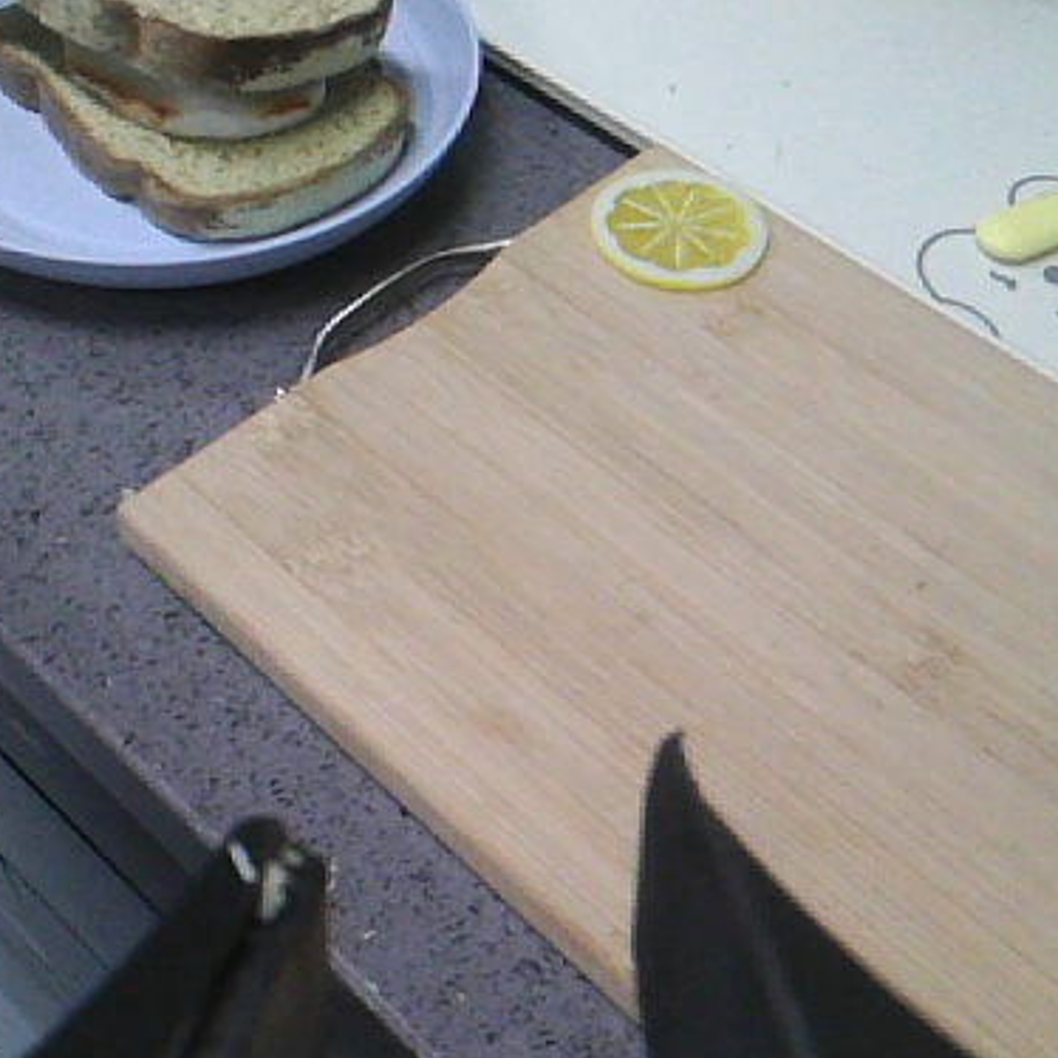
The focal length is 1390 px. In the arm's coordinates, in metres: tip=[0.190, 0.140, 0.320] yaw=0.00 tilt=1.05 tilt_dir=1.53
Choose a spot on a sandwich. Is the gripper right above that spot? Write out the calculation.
Sandwich: pixel (188, 38)
Spot straight below the gripper: below the picture
Error right in the picture ≈ -0.074 m
Error up in the picture ≈ 0.338 m
Picture right, in the arm's axes = (cos(yaw), sin(yaw)) = (cos(0.00), sin(0.00)) = (1.000, 0.000)
Picture up, in the arm's axes = (-sin(yaw), cos(yaw)) = (0.000, 1.000)
Move = error right × picture right + error up × picture up = -0.074 × (1.000, 0.000) + 0.338 × (0.000, 1.000) = (-0.074, 0.338) m
New position = tip + move = (0.190, 0.140) + (-0.074, 0.338) = (0.116, 0.478) m
Distance to move = √((-0.074)² + 0.338²) = 0.346 m
Lined up (within 0.02 m)? 0.346 ≥ 0.02, so no
